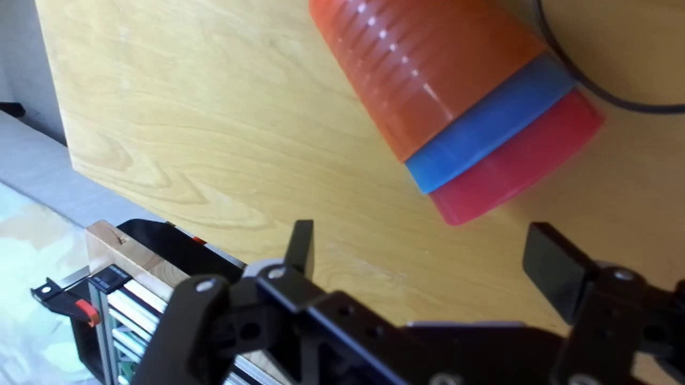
The spot at 156,99 vs the blue cup located at 489,126: is the first one nearer the camera? (Y/N)
=> N.
The red cup located at 519,160 vs the spot at 612,357: is the first one nearer the camera? (Y/N)
=> N.
The orange cup located at 428,75 vs the spot at 38,146: is the first one nearer the camera? (Y/N)
=> Y.
The spot at 461,174 vs the spot at 118,128: is the first one nearer the camera? (Y/N)
=> Y.
The spot at 666,97 vs the spot at 417,82: is the first one nearer the camera? (Y/N)
=> N.
